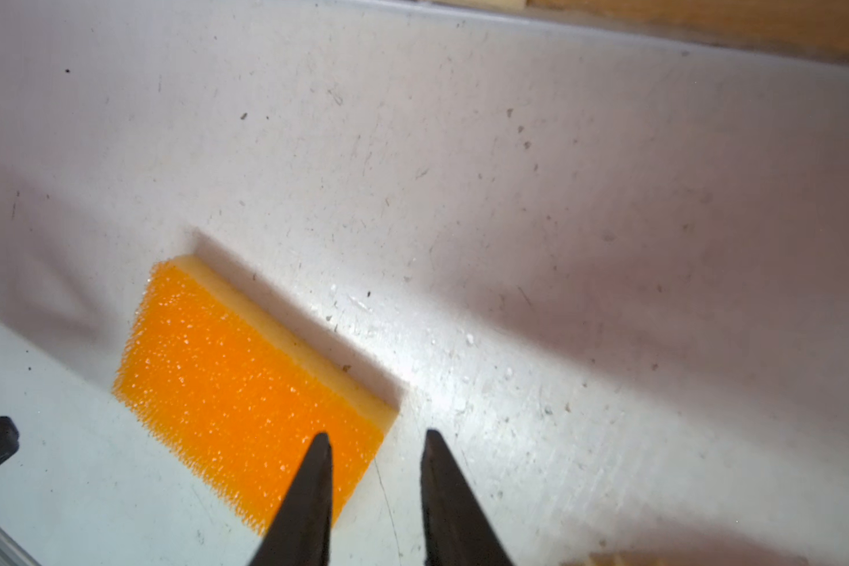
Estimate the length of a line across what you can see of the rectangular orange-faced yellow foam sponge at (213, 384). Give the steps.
True size ≈ 11.5 cm
Edge pixels: (134, 323), (352, 491)
Size in pixels = √((352 − 134)² + (491 − 323)²) = 275 px
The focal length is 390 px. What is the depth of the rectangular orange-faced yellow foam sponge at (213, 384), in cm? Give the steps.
Depth = focal length × true size ÷ size in pixels = 390 × 11.5 ÷ 275 = 16.3 cm
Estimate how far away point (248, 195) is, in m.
0.165
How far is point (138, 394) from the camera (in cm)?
17.8
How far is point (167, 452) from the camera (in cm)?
20.1
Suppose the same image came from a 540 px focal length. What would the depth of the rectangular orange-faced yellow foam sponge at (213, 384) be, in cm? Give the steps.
Depth = focal length × true size ÷ size in pixels = 540 × 11.5 ÷ 275 = 22.6 cm
